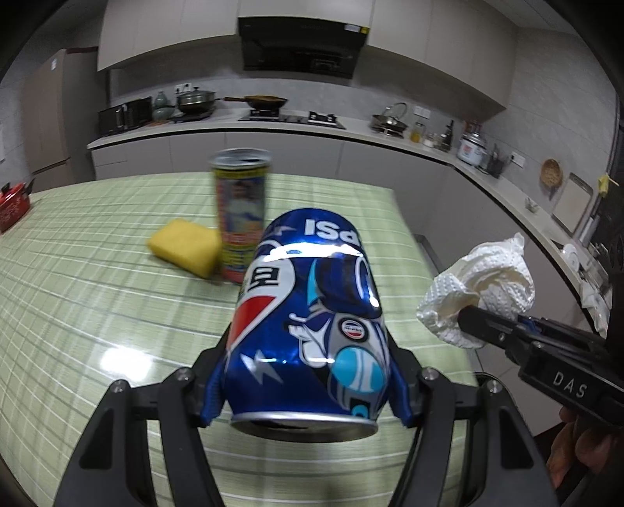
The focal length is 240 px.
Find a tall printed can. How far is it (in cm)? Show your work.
Location: (241, 218)
Opposite edges: (216, 213), (265, 217)
Span in pixels = √((265 − 216)² + (217 − 213)²) = 49 px
True span ≈ 4.3 cm
Depth = focal length × true span / span in pixels = 240 × 4.3 / 49 = 21.1 cm
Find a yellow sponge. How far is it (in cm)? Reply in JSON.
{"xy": [185, 251], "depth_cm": 23.6}
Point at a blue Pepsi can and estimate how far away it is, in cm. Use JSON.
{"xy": [308, 320], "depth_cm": 7.3}
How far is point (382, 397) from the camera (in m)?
0.069
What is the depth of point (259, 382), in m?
0.061
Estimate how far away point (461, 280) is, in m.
0.121
